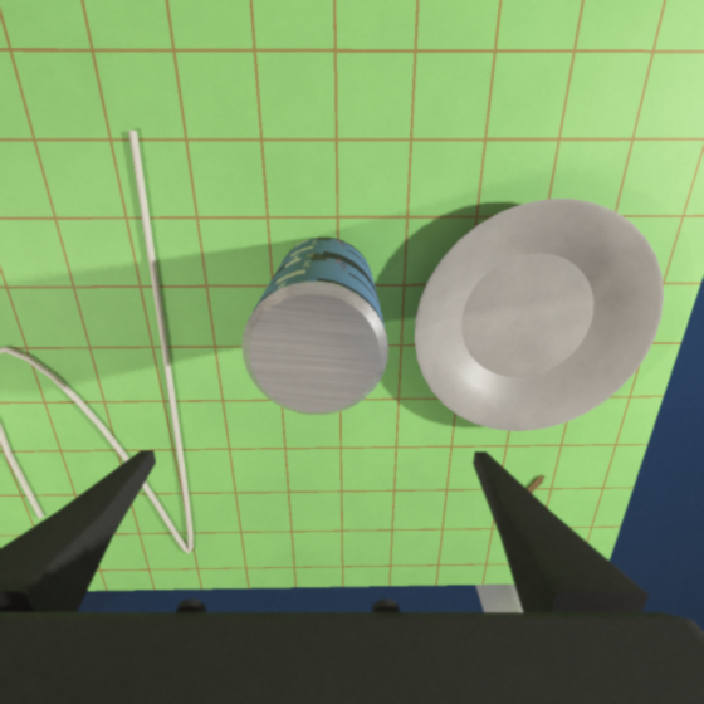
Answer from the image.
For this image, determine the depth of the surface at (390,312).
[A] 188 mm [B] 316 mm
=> B
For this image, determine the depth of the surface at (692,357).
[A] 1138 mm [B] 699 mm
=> A
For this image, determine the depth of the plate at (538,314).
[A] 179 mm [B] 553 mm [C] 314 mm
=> C
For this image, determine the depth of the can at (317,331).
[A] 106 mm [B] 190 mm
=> B
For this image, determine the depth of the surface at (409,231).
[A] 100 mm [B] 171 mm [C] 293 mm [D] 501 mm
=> C
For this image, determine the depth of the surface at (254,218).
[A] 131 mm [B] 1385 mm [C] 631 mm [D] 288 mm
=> D
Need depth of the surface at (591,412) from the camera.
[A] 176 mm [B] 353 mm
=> B
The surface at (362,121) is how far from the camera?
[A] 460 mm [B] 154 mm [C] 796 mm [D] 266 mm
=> D
